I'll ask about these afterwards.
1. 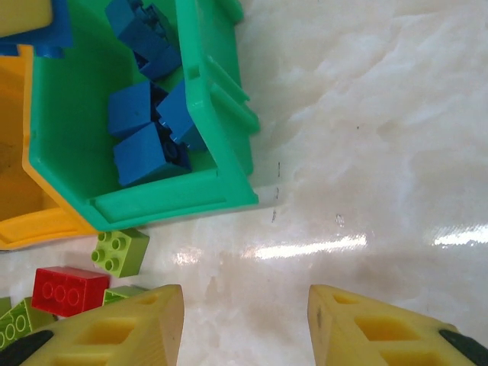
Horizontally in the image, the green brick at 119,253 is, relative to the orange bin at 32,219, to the right.
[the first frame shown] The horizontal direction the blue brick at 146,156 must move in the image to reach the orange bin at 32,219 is left.
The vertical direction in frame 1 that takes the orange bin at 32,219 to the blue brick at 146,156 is up.
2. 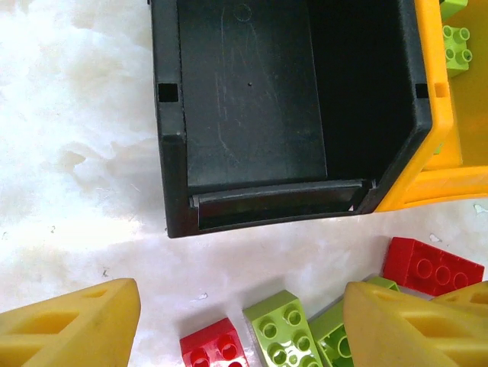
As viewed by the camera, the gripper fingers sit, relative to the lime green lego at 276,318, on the left.
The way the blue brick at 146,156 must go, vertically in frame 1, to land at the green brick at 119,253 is down.
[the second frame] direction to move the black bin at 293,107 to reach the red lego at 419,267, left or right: right
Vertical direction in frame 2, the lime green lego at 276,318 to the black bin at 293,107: up.
